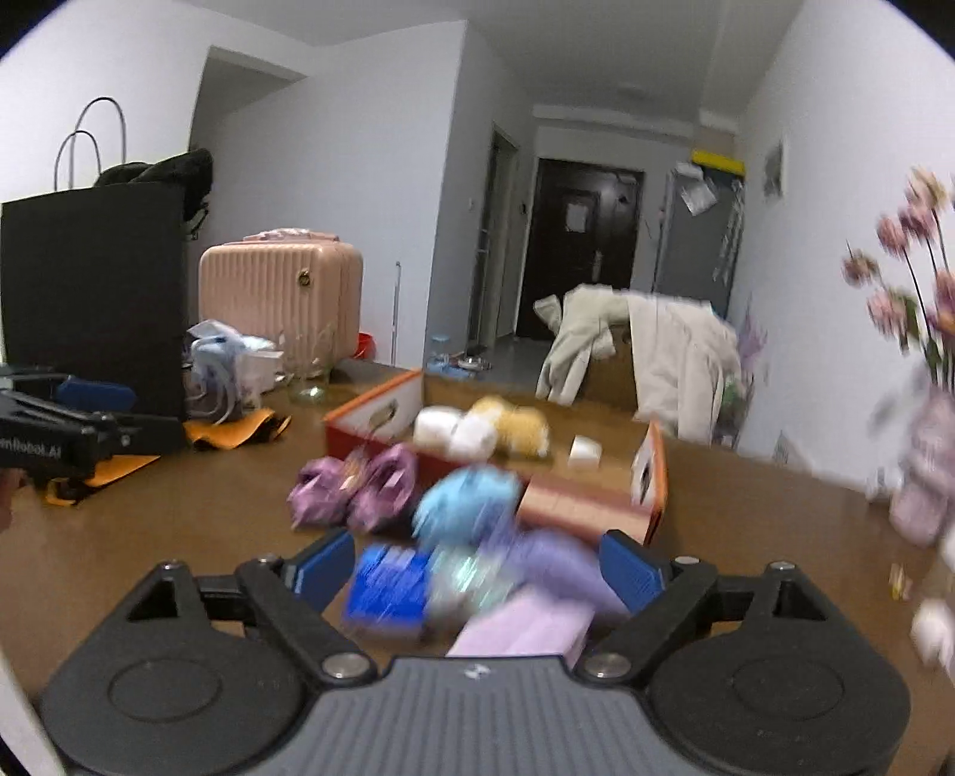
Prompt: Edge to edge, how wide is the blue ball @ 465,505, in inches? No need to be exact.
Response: 3 in

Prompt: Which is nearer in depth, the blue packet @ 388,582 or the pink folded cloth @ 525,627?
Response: The pink folded cloth

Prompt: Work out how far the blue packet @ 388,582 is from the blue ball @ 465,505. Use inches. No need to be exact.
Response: 3 in

